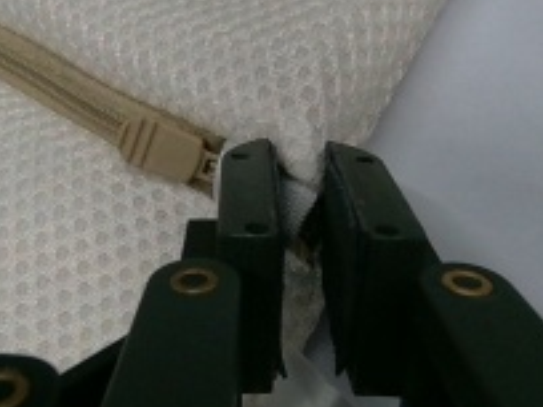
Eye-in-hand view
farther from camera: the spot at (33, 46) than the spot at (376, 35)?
Yes.

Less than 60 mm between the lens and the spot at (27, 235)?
No.

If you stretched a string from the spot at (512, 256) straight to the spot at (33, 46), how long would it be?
The distance of the spot at (512, 256) from the spot at (33, 46) is about 116 mm.

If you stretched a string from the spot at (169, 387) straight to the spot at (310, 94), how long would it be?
From the spot at (169, 387) to the spot at (310, 94) it is 64 mm.

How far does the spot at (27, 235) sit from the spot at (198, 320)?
Measured point to point, the spot at (198, 320) and the spot at (27, 235) are 70 mm apart.

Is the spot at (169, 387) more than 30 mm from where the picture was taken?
Yes.

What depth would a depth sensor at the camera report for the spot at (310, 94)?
The estimated depth of the spot at (310, 94) from the camera is 105 mm.

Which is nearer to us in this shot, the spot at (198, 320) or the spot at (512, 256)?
The nearer to the camera, of the spot at (198, 320) and the spot at (512, 256), is the spot at (198, 320).

